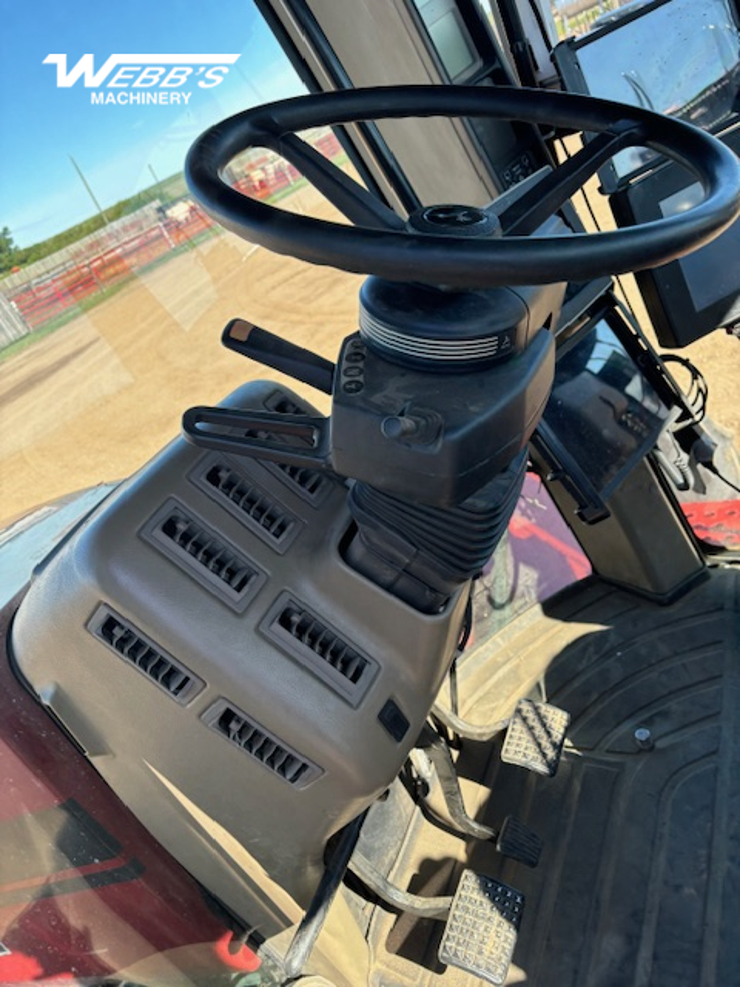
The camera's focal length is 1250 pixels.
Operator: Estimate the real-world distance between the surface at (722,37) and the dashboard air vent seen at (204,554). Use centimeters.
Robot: That's roughly 96.4cm.
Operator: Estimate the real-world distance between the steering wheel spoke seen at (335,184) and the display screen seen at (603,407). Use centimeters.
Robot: That's roughly 65.4cm.
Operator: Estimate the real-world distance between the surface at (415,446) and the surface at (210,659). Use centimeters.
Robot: That's roughly 26.7cm.
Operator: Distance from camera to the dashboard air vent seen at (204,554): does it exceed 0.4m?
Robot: yes
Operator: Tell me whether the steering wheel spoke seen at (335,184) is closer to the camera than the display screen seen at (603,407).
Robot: yes
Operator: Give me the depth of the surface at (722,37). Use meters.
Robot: Looks like 1.505m.
